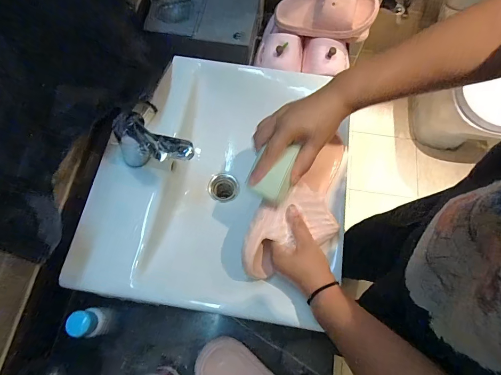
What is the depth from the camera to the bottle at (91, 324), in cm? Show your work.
Edges: (64, 324), (117, 321)
Actual size across the line of sight ≈ 8.6 cm
Size in pixels = √((117 - 64)² + (324 - 321)²) = 53 px
Focal length ≈ 320 px
Distance = focal length · actual size / size in pixels = 320 · 8.6 / 53 = 51.9 cm
